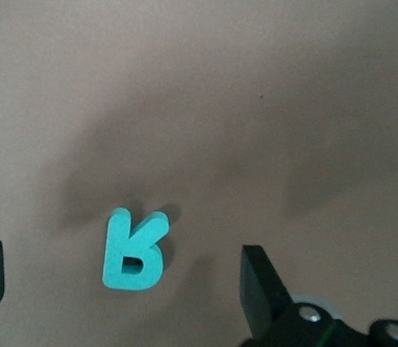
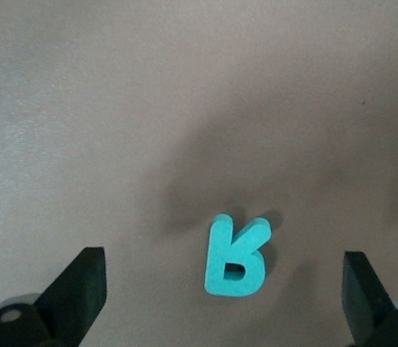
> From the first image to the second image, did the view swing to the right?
No
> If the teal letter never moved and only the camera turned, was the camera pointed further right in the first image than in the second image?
Yes
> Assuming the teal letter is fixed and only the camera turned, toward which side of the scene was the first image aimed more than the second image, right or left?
Right
